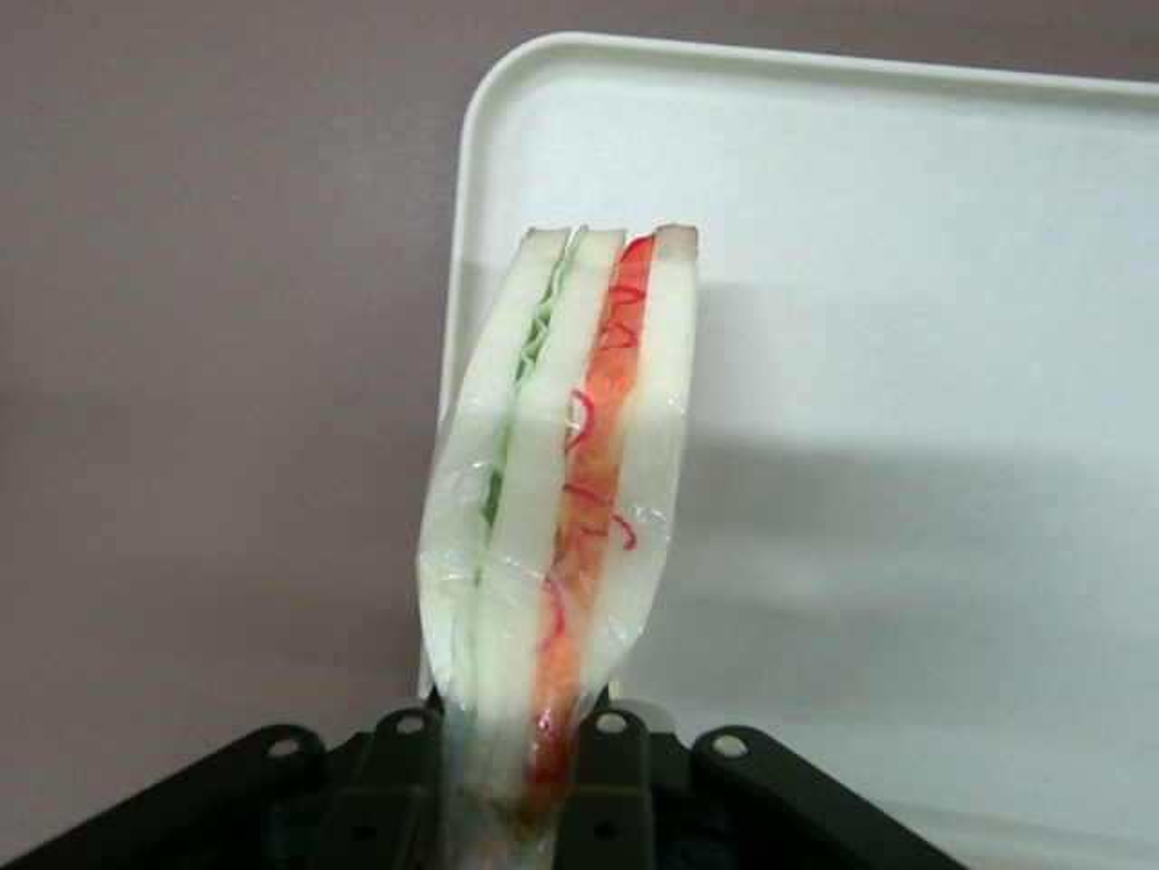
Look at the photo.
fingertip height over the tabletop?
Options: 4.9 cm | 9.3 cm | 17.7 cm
9.3 cm
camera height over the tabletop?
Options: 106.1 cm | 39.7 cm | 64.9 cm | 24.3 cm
24.3 cm
